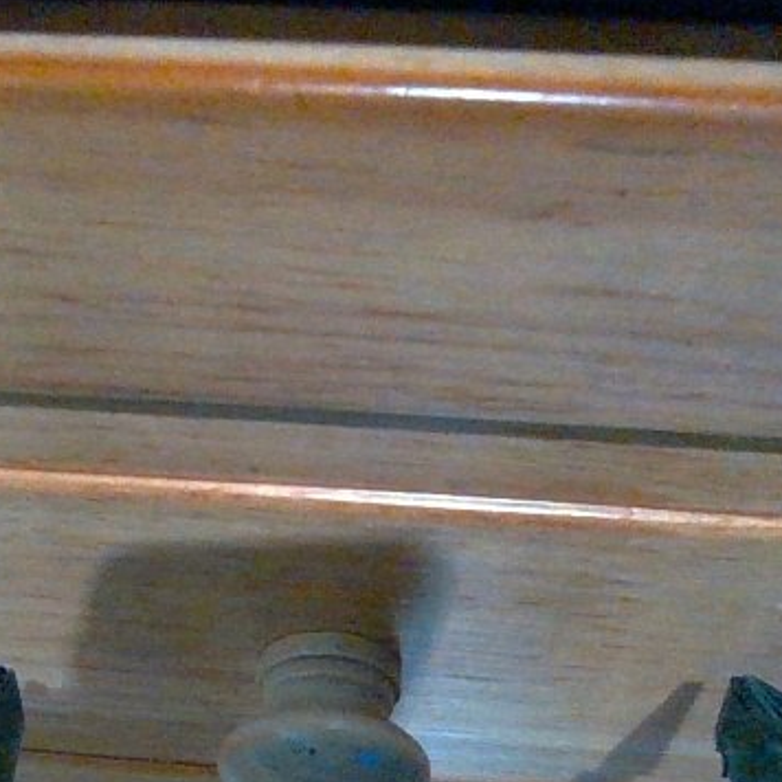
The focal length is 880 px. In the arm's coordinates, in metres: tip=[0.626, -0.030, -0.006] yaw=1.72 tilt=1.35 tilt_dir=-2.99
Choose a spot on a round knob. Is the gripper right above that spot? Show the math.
Round knob: at (324, 754)
Going straight down, the gripper lands at: (365, 706)
Offset right in the image ≈ -0.005 m
Offset up in the image ≈ -0.007 m
Image right, in the arm's axes = (cos(yaw), sin(yaw)) = (cos(1.72), sin(1.72)) = (-0.149, 0.989)
Image up, in the arm's axes = (-sin(yaw), cos(yaw)) = (-0.989, -0.149)
Move = offset right · image right + offset up · image up = -0.005 · (-0.149, 0.989) + (-0.007) · (-0.989, -0.149) = (0.008, -0.004) m
Target = tip + move = (0.626, -0.030) + (0.008, -0.004) = (0.634, -0.034) m
Distance to move = √(0.008² + (-0.004)²) = 0.009 m
Lined up (within 0.02 m)? 0.009 < 0.02, so yes
